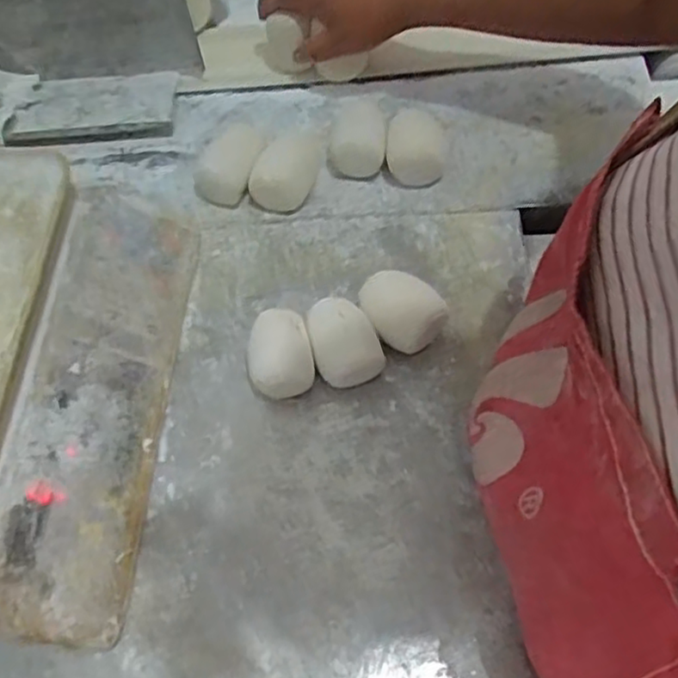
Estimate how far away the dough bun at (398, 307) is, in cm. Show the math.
Endpoints: (370, 276), (434, 340)
True size ≈ 7.0 cm
Apparent size = √((434 − 370)² + (340 − 276)²) = 91 px
Focal length ≈ 690 px
Distance from the camera = focal length × true size / apparent size = 690 × 7.0 / 91 = 53.1 cm
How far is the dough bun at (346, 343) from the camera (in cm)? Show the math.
Endpoints: (325, 297), (360, 384)
True size ≈ 7.1 cm
Apparent size = √((360 − 325)² + (384 − 297)²) = 94 px
Distance from the camera = focal length × true size / apparent size = 690 × 7.1 / 94 = 52.1 cm
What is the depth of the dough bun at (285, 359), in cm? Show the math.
Endpoints: (278, 308), (278, 399)
True size ≈ 6.9 cm
Apparent size = 399 − 308 = 91 px
Distance from the camera = focal length × true size / apparent size = 690 × 6.9 / 91 = 52.3 cm
